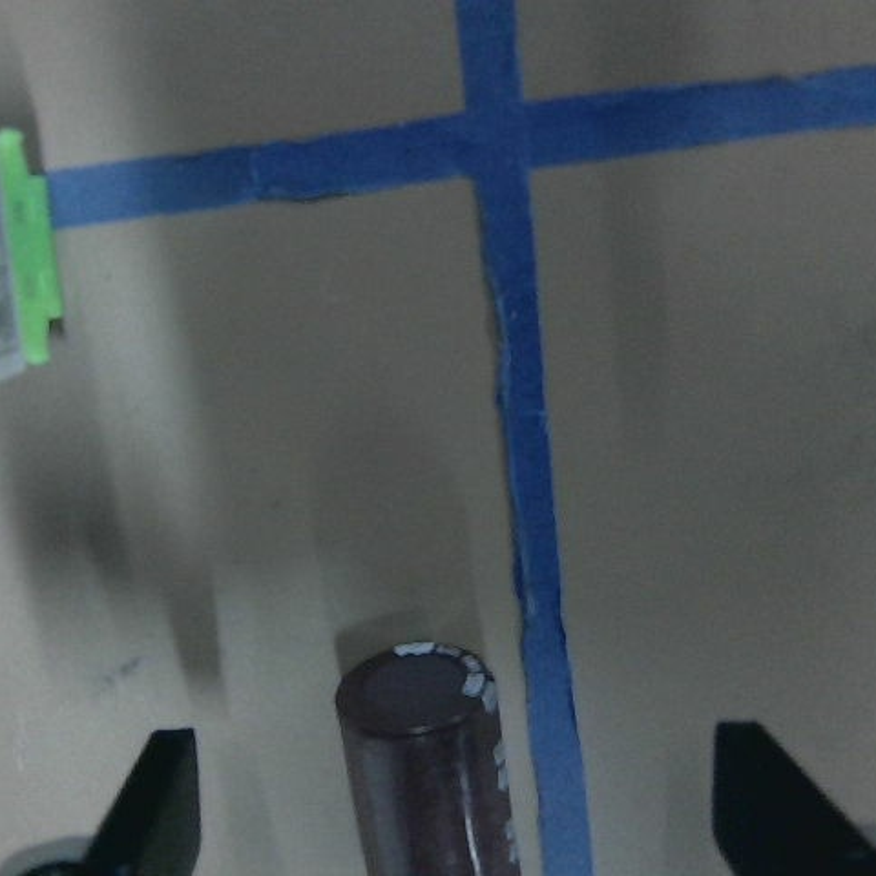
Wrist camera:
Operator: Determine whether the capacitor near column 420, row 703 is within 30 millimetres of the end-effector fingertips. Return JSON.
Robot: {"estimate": true}
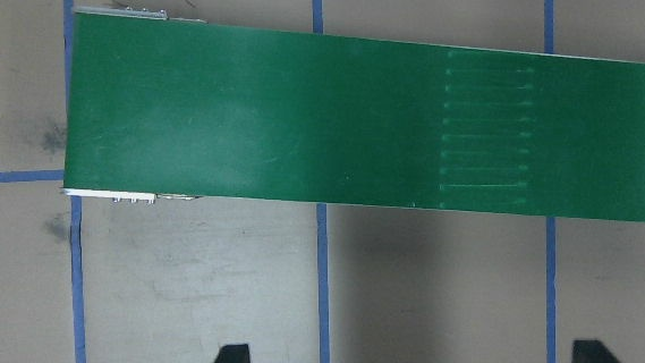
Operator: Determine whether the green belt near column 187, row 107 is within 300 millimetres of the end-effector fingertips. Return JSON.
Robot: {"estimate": false}
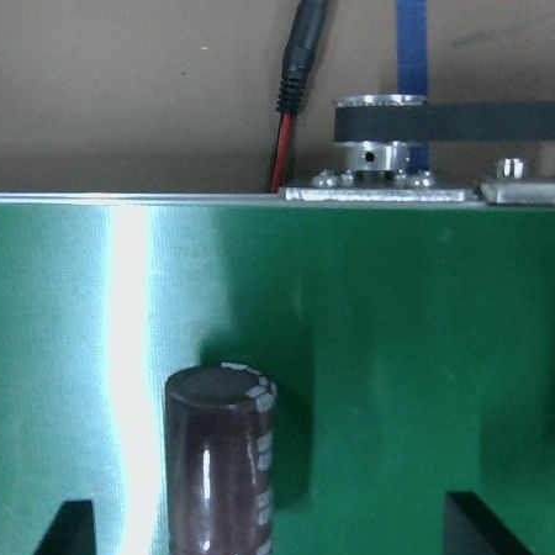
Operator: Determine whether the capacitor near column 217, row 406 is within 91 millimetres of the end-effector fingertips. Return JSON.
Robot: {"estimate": true}
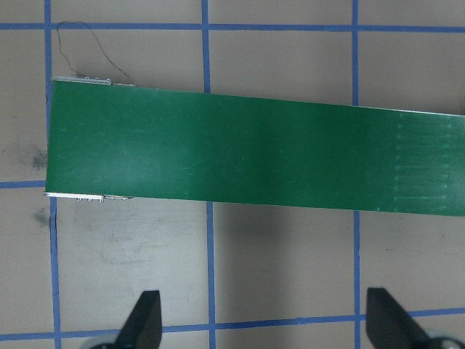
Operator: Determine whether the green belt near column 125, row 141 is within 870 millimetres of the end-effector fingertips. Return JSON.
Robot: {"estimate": true}
